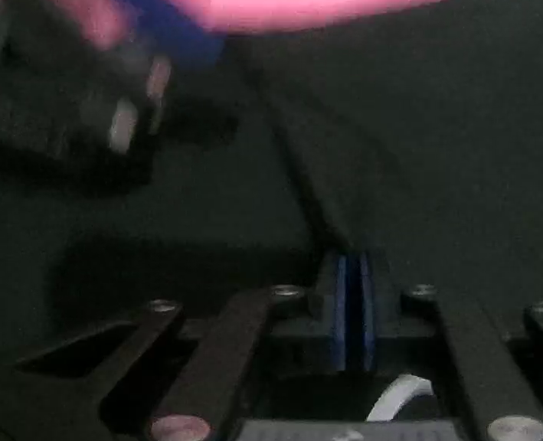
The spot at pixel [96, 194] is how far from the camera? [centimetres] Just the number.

19.2

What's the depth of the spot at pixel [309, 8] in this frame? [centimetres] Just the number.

21.8

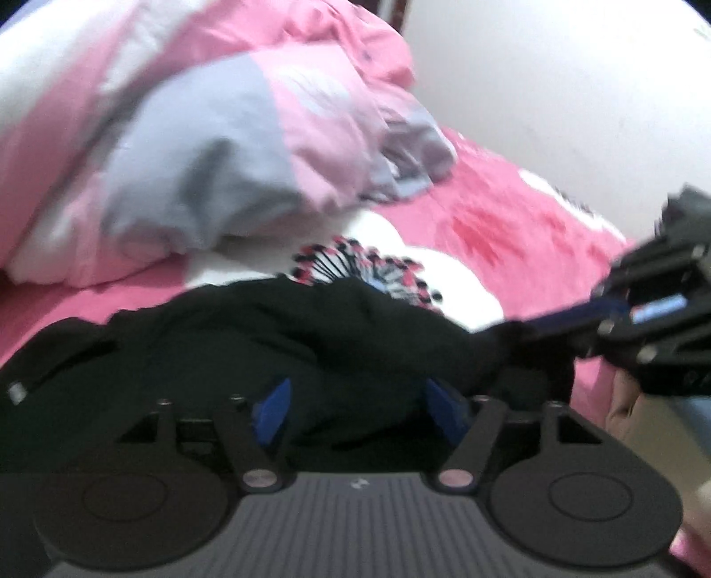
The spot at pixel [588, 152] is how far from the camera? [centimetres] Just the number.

88.4

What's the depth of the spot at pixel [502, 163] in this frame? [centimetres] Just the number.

54.0

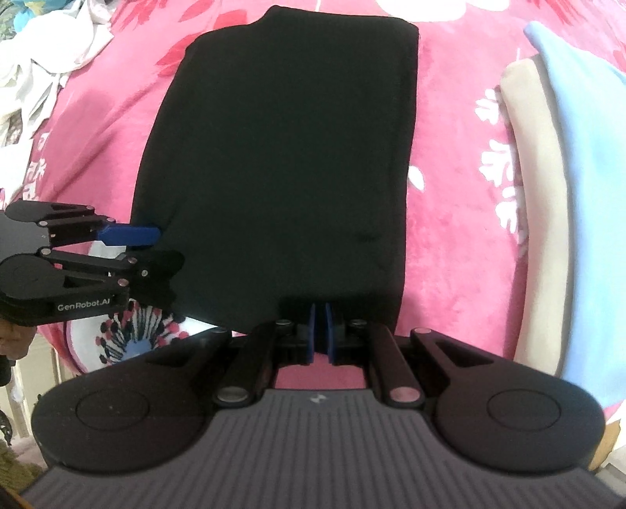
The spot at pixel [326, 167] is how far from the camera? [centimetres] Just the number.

20.4

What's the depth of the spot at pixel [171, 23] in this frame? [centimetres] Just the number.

27.7

